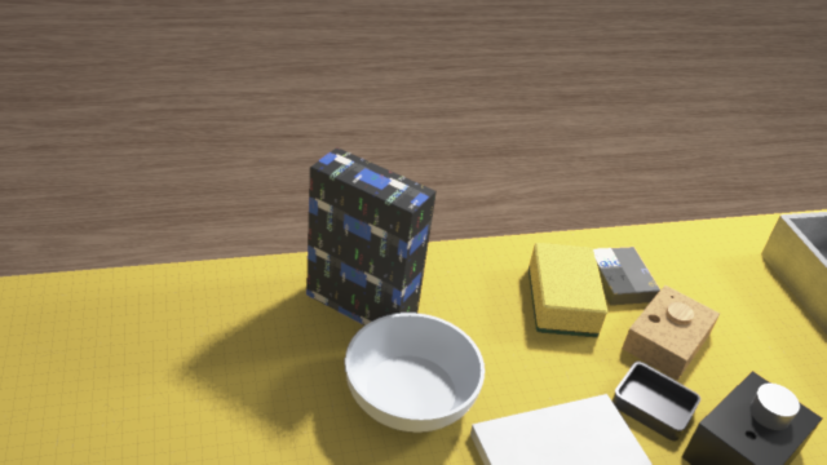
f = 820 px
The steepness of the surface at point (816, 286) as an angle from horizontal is 90 deg.
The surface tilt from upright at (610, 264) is 90 deg.
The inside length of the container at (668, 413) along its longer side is 64 mm.
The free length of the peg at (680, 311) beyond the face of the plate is 6 mm.
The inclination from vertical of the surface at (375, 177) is 90 deg.
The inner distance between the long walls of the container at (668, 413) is 50 mm.
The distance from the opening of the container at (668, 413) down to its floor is 15 mm.
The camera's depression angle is 39 deg.
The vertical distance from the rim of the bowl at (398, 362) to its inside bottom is 37 mm.
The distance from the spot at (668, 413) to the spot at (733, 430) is 76 mm.
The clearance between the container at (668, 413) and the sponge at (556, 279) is 52 mm.
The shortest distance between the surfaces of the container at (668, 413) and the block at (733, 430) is 12 mm.
